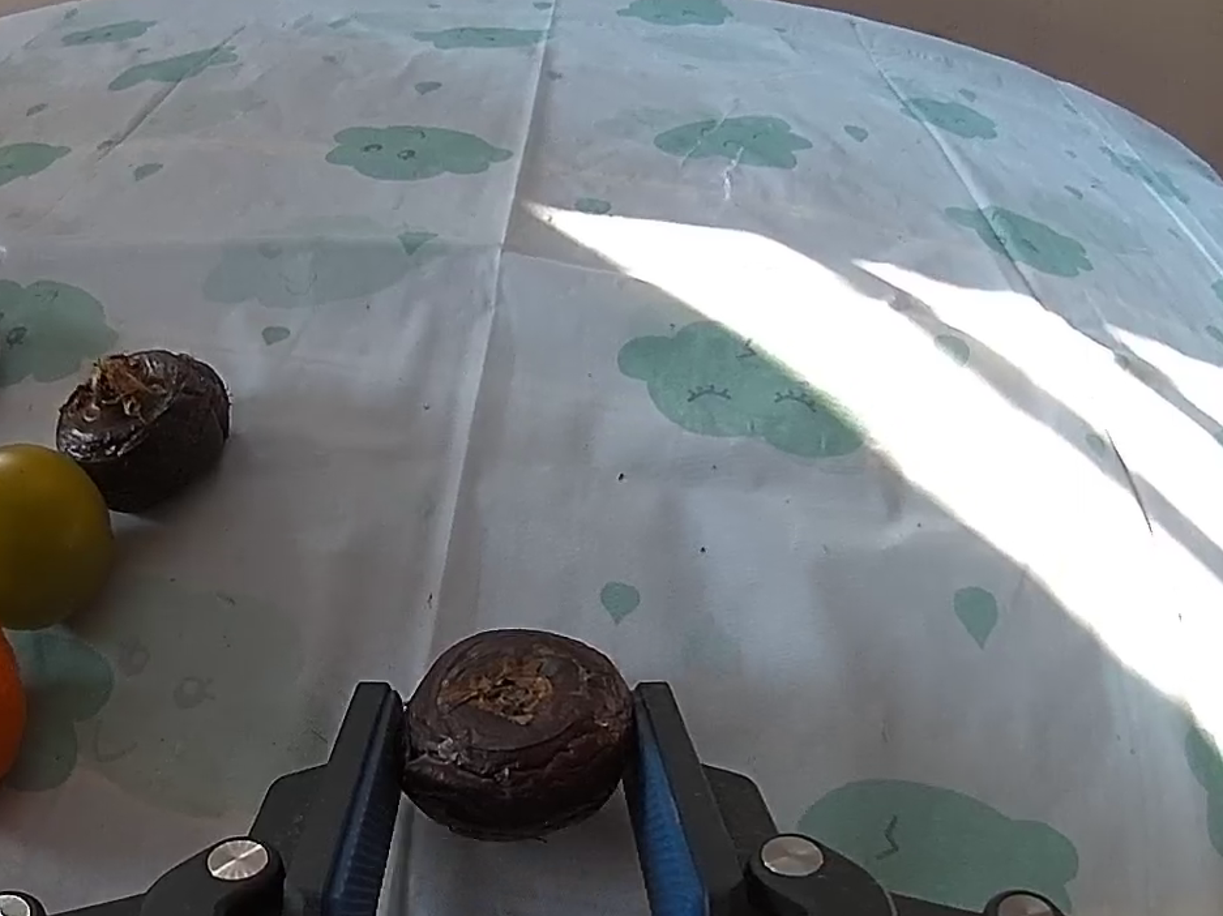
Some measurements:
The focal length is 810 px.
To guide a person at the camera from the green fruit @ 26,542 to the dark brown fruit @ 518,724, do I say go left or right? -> right
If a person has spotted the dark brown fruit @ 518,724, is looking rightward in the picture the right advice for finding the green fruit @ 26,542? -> no
